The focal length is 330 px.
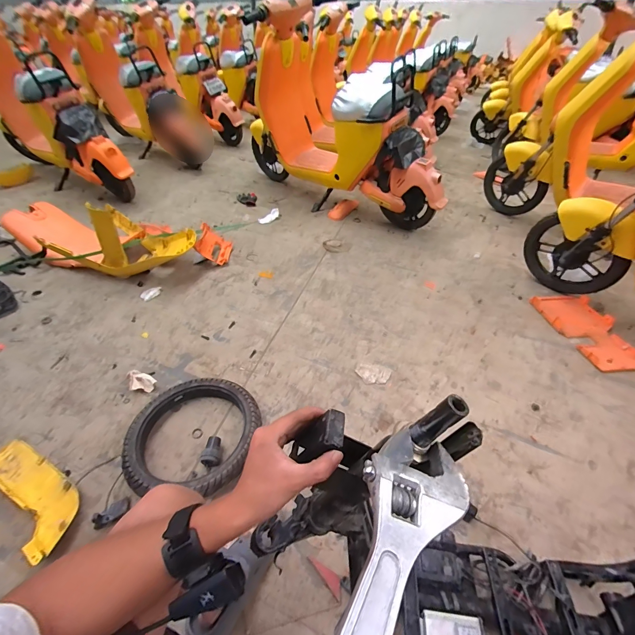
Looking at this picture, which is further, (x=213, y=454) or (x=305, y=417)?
(x=213, y=454)

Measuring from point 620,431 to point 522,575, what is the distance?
60.5cm

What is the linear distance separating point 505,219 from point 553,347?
1.15m

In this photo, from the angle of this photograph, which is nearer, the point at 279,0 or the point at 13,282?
the point at 13,282

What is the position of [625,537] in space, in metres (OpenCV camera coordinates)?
(0.737, 0.527, 0.783)

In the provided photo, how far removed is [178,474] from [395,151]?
162.0 cm

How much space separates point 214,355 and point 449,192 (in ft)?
7.01

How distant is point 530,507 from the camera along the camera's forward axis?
82.4cm

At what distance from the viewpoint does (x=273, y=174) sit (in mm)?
2420

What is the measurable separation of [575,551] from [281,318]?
42.87 inches

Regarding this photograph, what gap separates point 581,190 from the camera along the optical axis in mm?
1786

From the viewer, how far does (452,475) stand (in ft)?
1.03

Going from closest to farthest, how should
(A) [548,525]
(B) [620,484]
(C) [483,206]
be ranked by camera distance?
(A) [548,525], (B) [620,484], (C) [483,206]

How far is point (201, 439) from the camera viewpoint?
940 mm

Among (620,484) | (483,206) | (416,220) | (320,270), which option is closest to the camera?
(620,484)

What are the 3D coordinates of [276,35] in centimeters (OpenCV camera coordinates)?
(-21.0, -144.6, 167.7)

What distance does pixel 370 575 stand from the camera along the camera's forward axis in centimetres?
22.7

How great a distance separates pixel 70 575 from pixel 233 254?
1.49 m

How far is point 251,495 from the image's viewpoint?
33.7 centimetres

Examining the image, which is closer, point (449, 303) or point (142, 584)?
point (142, 584)

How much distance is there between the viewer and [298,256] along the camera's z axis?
1685mm

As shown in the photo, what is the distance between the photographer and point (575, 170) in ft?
5.75

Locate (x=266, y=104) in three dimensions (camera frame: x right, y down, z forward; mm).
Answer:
(-294, -1226, 1882)
